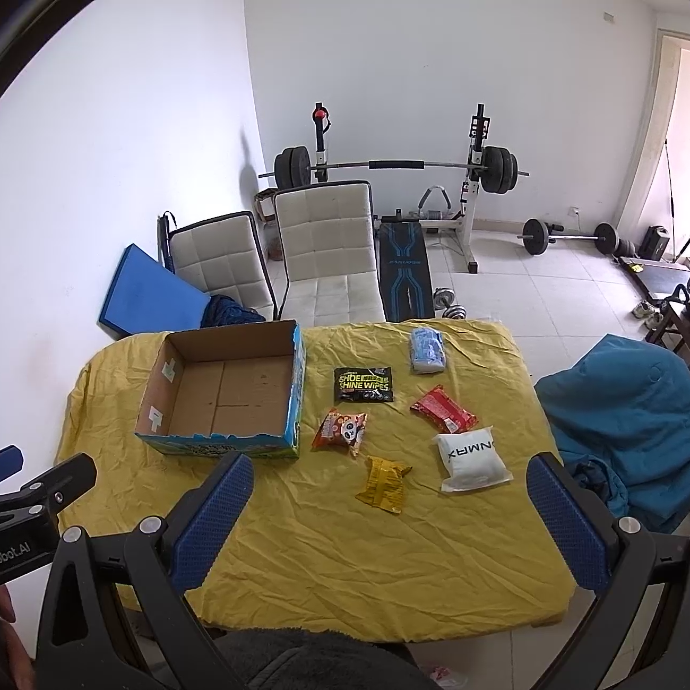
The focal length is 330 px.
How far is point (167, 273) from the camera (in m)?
0.94
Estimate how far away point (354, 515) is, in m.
0.51
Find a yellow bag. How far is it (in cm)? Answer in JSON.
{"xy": [383, 484], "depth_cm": 52.8}
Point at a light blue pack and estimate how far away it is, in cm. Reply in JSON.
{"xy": [427, 349], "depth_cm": 68.7}
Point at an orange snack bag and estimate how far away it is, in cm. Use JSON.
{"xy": [341, 429], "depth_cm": 57.2}
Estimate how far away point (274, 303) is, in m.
1.29
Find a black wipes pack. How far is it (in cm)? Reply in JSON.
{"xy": [364, 384], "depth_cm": 67.2}
